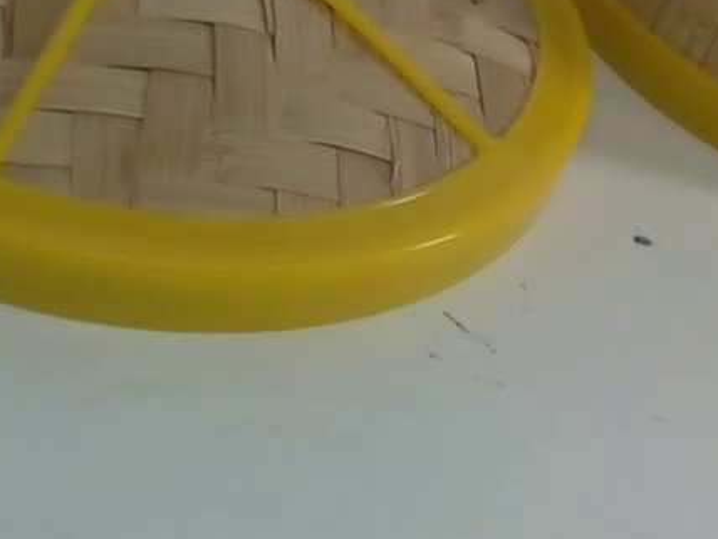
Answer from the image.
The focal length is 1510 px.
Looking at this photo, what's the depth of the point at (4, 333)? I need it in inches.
11.5
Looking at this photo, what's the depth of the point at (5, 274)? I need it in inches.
11.6
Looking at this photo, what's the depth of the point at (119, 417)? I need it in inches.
11.2
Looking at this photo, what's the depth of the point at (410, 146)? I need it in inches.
13.1
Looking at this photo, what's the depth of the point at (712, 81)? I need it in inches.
15.9
